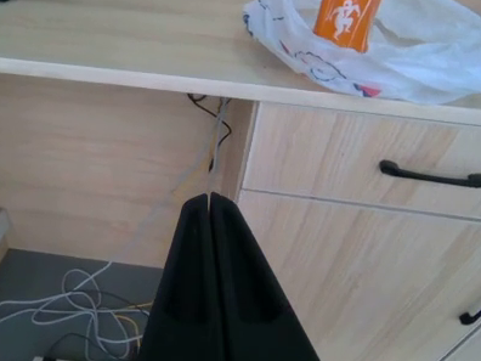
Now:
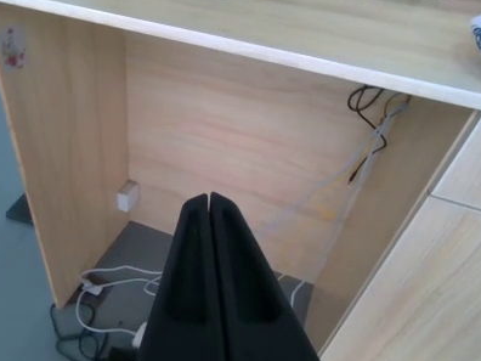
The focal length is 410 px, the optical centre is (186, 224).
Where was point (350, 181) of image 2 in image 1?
[210, 170]
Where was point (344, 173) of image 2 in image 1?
[202, 163]
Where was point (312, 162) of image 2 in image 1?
[171, 157]
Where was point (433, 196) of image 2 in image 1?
[244, 189]
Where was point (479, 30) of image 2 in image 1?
[246, 17]
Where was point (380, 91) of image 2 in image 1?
hidden
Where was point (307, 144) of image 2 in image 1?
[161, 140]
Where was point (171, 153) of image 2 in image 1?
[29, 172]
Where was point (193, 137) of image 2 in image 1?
[47, 152]
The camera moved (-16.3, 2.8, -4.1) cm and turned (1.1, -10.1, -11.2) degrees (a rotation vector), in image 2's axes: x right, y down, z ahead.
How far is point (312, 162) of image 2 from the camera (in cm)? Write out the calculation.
In image 1: (171, 157)
Lens distortion: small
Without the rotation = (171, 157) rotated by (-1.1, 10.1, 11.2) degrees = (256, 170)
Disparity in x = 256 - 312 = -56 px
Pixels from centre = 256 - 186 = 70 px
Depth = (focal length * move right - pixels from centre * move ahead) / disparity = (410 * (-16.3) - 70 * (-4.1)) / (-56) = (-6683 - (-287)) / (-56) = -6396 / (-56) = 114.2 cm
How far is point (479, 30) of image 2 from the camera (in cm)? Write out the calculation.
In image 1: (246, 17)
Lens distortion: too large to triangulate
Depth: about 53.1 cm
